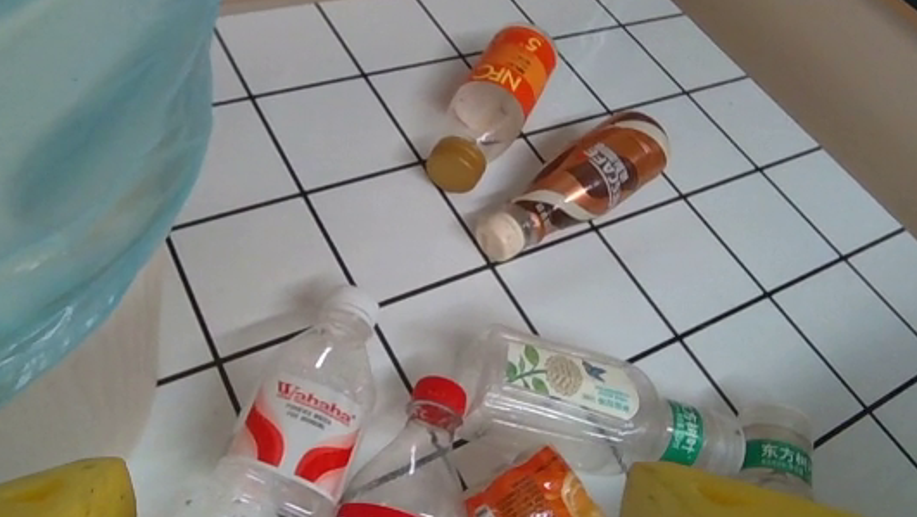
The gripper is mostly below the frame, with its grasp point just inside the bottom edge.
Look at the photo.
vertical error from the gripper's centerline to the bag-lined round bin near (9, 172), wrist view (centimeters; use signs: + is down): -3
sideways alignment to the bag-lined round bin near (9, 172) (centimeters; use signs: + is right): -6
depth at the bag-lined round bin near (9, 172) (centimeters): 12
